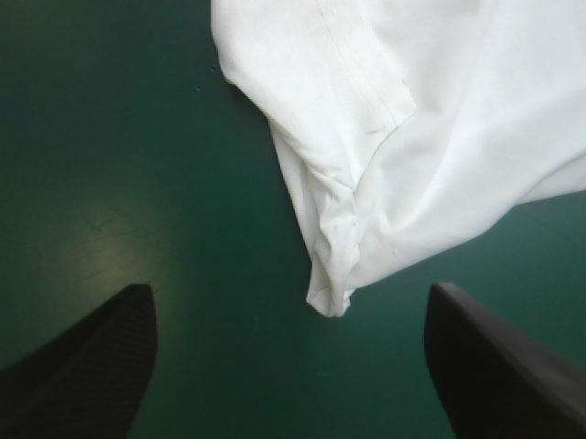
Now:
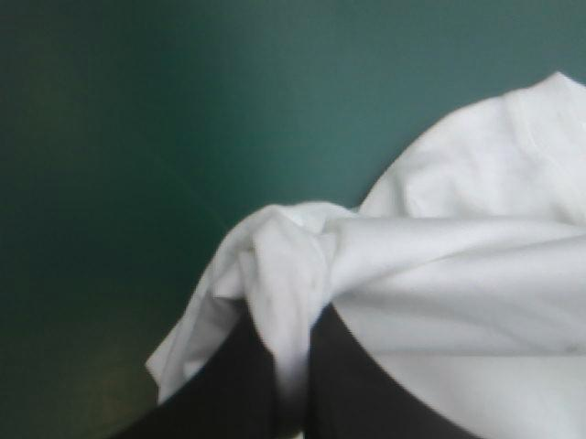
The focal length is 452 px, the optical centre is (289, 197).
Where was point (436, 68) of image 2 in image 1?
out of view
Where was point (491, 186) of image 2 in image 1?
out of view
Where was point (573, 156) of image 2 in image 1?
out of view
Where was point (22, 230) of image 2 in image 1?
out of view
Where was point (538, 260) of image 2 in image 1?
out of view
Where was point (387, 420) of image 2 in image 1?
on the gripper
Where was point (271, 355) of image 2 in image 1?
on the gripper
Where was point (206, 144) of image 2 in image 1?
out of view
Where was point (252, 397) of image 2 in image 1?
on the gripper
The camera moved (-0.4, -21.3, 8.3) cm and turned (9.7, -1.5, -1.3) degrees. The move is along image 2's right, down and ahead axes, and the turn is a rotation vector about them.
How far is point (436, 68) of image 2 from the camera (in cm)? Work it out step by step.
In image 1: out of view, so can't triangulate
Depth ≈ 20.6 cm
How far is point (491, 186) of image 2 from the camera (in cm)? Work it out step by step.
In image 1: out of view, so can't triangulate
Depth ≈ 18.9 cm
